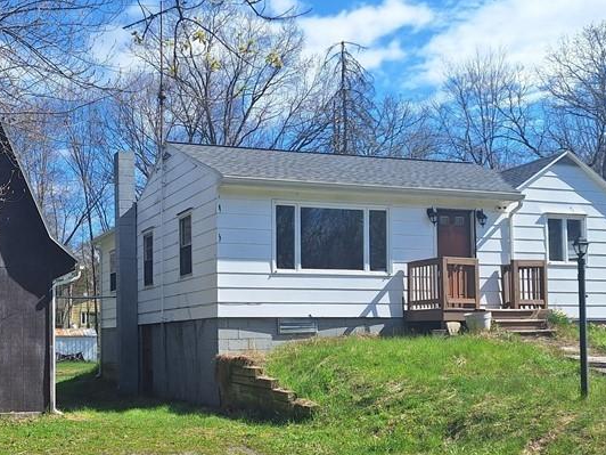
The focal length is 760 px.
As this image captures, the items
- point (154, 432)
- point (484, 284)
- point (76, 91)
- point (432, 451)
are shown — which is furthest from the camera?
point (484, 284)

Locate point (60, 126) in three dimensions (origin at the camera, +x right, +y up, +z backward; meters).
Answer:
(-2.08, 0.88, -6.41)

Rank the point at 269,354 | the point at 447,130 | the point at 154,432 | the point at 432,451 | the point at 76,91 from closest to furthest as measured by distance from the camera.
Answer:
the point at 76,91
the point at 432,451
the point at 154,432
the point at 269,354
the point at 447,130

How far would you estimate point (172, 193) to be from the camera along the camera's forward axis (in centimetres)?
1479

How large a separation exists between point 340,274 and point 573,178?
5538 mm

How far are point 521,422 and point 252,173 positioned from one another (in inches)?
256

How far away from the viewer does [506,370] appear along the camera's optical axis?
10137mm

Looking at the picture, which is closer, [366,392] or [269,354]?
[366,392]

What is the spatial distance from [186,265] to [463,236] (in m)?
5.14

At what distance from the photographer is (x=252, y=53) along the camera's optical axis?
4.06 meters

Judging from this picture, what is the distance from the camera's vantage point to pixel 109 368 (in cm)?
1745

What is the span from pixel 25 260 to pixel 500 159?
83.6 ft

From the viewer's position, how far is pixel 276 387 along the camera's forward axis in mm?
10661

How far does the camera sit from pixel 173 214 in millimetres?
14657

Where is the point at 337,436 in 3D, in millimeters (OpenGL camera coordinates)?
(413, -2469, -8929)

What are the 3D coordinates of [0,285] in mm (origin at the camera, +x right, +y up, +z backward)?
(-4694, -878, -11267)

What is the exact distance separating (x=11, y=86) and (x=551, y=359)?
8.09m

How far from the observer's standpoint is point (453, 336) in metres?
12.7

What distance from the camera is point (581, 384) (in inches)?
343

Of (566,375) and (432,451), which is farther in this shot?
(566,375)

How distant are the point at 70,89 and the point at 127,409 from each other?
27.9ft

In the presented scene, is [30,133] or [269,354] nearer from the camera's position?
[30,133]

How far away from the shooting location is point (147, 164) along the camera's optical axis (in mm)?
28859
